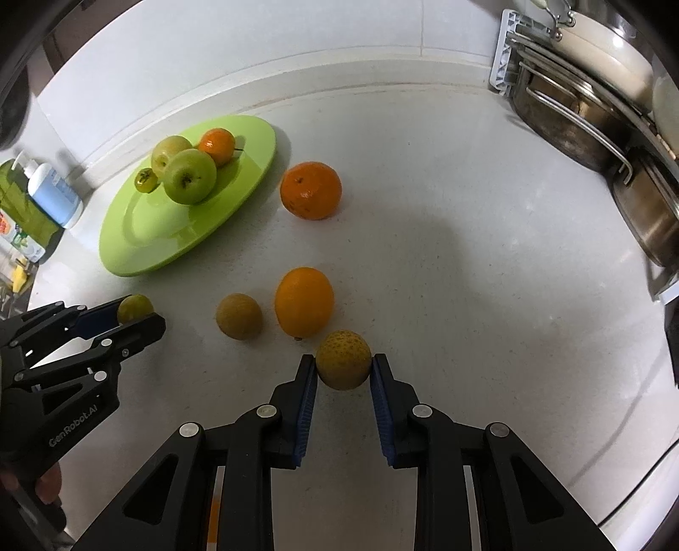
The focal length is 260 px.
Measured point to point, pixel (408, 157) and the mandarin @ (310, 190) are 11.0 cm apart.
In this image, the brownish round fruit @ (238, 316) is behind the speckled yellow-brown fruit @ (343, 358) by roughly 2.5 cm.
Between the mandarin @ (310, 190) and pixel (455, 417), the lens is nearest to pixel (455, 417).
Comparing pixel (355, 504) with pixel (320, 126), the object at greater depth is pixel (320, 126).
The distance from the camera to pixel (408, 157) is 20.9 cm.
